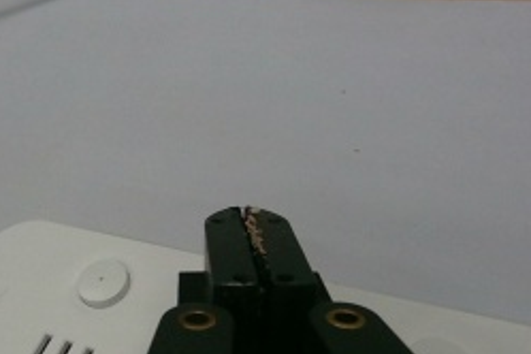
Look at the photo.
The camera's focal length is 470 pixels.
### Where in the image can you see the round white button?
<103, 282>

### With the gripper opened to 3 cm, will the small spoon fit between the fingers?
I don't see the small spoon anywhere in the frame.

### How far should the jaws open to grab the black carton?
I'd need a view that shows the black carton, and this one doesn't.

